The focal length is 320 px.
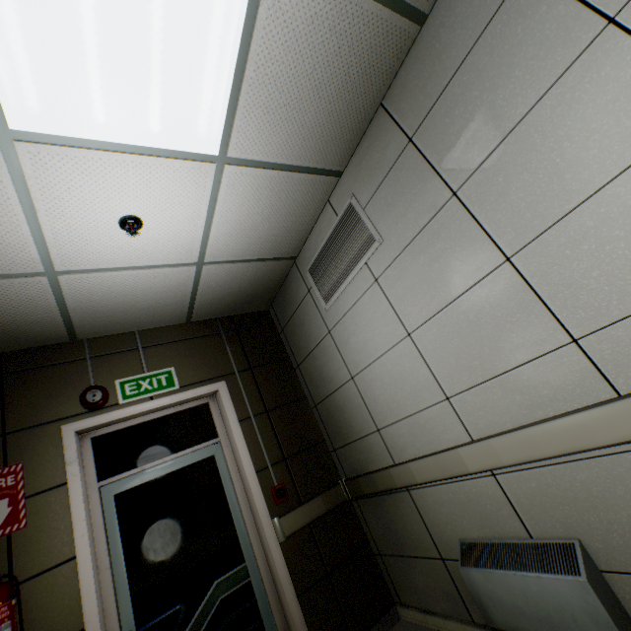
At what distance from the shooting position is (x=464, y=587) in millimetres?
2188

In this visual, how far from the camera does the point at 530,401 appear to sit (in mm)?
1651

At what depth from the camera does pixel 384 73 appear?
1938 mm

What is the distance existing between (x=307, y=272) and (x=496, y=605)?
275 cm

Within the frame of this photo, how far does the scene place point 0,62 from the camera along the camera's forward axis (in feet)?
4.04

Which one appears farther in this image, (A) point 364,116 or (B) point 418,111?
(A) point 364,116

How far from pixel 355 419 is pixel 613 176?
2383 millimetres

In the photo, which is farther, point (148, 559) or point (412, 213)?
point (148, 559)

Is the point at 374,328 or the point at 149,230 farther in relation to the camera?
the point at 374,328

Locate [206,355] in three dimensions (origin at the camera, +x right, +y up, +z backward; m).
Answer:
(-1.16, -0.43, -3.36)

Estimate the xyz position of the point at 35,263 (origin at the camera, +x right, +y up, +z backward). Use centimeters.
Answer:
(-182, 34, -205)

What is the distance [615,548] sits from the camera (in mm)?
1452

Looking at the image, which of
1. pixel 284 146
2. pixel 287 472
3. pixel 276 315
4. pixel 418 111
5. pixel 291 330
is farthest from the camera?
pixel 276 315

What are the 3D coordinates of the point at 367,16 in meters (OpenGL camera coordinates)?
(0.27, 1.55, -1.63)

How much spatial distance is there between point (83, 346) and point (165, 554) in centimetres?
192

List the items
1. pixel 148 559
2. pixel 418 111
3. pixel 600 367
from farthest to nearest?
pixel 148 559, pixel 418 111, pixel 600 367

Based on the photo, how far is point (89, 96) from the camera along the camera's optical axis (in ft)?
4.71

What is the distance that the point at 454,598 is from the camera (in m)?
2.28

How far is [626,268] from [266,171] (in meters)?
2.01

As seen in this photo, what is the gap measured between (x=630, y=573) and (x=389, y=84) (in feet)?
9.40

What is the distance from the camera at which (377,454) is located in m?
2.73

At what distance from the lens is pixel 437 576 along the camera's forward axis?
93.8 inches

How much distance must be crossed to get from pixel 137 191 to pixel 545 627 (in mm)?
3301
